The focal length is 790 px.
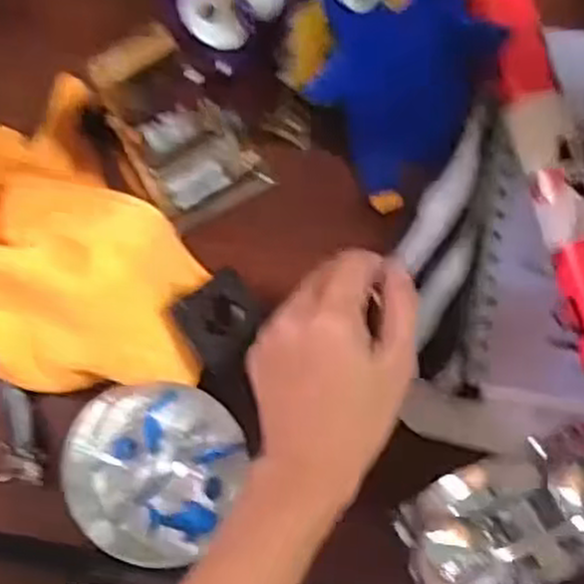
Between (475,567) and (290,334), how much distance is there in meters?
0.136

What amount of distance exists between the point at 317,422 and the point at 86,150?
0.245 metres

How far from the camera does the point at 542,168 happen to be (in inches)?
17.70

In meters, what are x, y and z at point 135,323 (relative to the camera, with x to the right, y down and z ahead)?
(-0.087, 0.019, 0.429)

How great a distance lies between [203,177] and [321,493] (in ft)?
0.722

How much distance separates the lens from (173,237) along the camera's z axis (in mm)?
469

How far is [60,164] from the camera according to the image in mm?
483

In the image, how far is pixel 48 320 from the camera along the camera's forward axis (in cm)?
43.7

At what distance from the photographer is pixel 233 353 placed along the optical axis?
42.5 cm

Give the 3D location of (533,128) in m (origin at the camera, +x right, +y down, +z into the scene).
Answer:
(0.127, -0.084, 0.448)

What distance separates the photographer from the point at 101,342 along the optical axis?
0.428 metres

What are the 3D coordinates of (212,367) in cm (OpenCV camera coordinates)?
(-4.4, 4.3, 42.7)

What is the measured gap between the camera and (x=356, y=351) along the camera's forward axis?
1.215 feet

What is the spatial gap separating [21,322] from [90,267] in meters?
0.056

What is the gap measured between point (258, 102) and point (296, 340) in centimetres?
19.4

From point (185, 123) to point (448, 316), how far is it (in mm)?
187

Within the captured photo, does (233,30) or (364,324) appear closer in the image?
(364,324)

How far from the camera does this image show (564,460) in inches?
14.37

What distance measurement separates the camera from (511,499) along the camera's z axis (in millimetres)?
367
